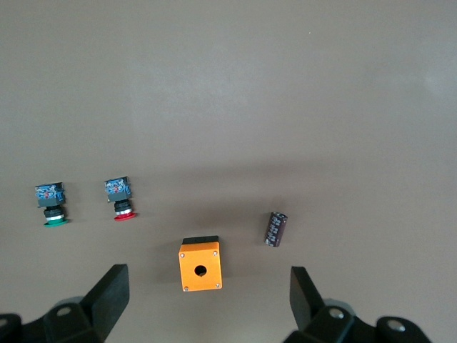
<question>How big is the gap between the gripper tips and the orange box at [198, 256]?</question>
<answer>Around 349 mm.</answer>
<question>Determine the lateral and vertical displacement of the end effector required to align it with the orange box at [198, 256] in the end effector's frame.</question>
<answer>43 mm to the left, then 130 mm down.</answer>
